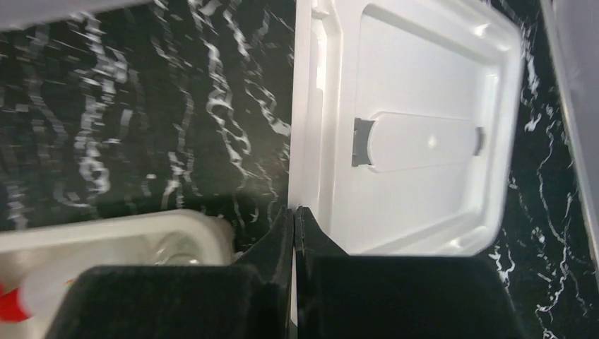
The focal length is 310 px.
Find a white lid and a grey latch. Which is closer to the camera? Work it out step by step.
White lid: at (408, 72), depth ≈ 20.5 cm
Grey latch: at (362, 125), depth ≈ 18.3 cm
Compare the depths: 18.3 < 20.5
Closer to the camera: grey latch
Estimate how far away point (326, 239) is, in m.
0.098
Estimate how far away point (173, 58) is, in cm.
34.3
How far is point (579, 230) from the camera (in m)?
0.350
